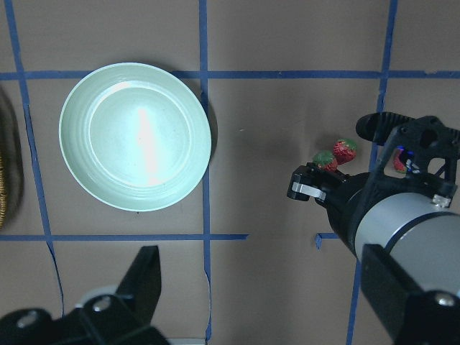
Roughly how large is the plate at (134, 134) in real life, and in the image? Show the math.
Actual span: about 19.5 cm
Edge pixels: (59, 136), (210, 136)
Span in the image = 210 - 59 = 151 px
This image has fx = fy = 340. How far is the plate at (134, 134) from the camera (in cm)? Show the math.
Depth = focal length * actual span / span in the image = 340 * 19.5 / 151 = 43.9 cm
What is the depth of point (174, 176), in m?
0.471
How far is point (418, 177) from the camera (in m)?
0.272
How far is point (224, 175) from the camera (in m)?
0.482
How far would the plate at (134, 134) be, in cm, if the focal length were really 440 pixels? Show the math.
Depth = focal length * actual span / span in the image = 440 * 19.5 / 151 = 56.8 cm
